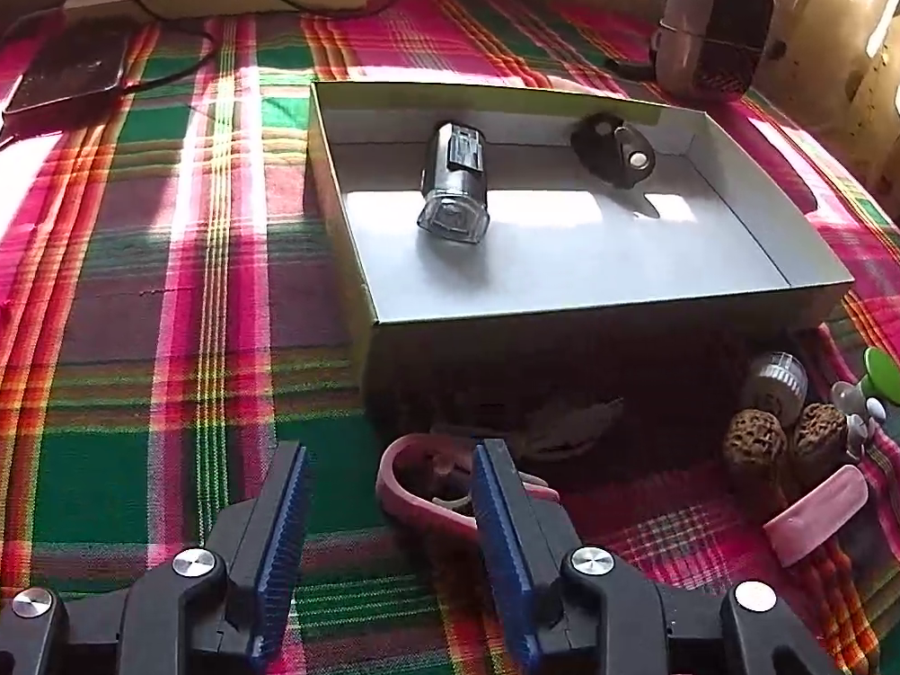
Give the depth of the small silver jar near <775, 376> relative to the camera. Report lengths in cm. 16.9 cm.
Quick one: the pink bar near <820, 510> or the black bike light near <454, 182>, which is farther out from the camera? The black bike light.
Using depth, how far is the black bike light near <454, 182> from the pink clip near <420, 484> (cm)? 12.2 cm.
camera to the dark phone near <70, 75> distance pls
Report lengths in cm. 27.8 cm.
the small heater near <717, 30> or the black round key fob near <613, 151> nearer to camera The black round key fob.
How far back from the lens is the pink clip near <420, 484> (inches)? 5.9 in.
